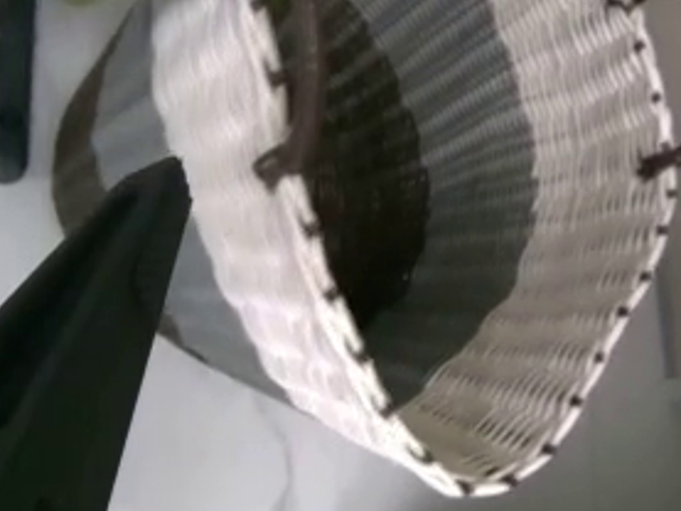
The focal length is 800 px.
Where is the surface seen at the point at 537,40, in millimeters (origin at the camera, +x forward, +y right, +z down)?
(638, 164, -179)

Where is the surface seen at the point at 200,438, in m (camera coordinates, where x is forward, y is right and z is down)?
(0.835, -0.137, 0.182)

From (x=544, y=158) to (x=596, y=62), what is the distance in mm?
99

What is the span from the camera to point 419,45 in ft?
2.479

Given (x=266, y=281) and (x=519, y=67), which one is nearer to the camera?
(x=266, y=281)

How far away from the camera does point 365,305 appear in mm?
797

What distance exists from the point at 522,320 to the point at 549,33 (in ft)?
0.771

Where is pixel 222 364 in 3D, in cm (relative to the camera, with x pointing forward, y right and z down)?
(61.9, -8.6, 8.1)

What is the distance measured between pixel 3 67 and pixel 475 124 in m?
0.441

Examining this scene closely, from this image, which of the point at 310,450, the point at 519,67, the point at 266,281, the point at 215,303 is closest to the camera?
the point at 266,281

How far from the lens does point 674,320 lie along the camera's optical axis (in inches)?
45.53

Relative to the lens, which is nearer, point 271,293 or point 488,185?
point 271,293

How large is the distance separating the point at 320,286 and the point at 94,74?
0.410m

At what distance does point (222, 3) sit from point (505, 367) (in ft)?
1.029

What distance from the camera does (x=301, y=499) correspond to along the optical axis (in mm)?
879

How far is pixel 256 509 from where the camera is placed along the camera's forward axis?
2.807 ft

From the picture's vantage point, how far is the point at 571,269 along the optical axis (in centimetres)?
58.4

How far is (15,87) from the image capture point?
0.763 m

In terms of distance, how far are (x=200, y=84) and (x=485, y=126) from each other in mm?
344

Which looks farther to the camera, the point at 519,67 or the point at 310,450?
the point at 310,450

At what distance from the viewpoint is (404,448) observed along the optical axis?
0.425 meters

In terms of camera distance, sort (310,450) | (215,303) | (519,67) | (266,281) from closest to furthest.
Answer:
1. (266,281)
2. (215,303)
3. (519,67)
4. (310,450)

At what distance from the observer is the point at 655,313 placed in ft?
3.849
